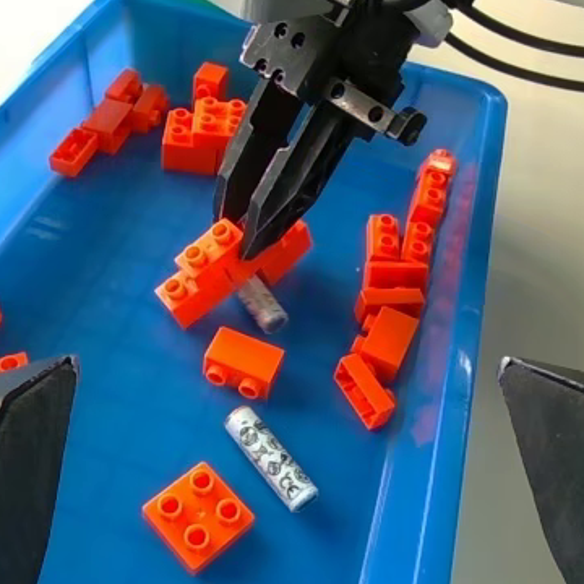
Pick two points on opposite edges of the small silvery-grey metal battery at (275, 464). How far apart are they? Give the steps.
Physical size ≈ 4.5 cm
Edge pixels: (233, 412), (306, 503)
Size in pixels = sqrt((306 - 233)^2 + (503 - 412)^2) = 117 px
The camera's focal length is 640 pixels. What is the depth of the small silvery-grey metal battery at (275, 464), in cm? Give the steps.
Depth = focal length * physical size / size in pixels = 640 * 4.5 / 117 = 24.6 cm
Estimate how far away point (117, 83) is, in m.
0.37
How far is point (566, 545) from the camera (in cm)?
8.1
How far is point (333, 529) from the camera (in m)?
0.24
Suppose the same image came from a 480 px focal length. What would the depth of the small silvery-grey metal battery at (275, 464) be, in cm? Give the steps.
Depth = focal length * physical size / size in pixels = 480 * 4.5 / 117 = 18.5 cm
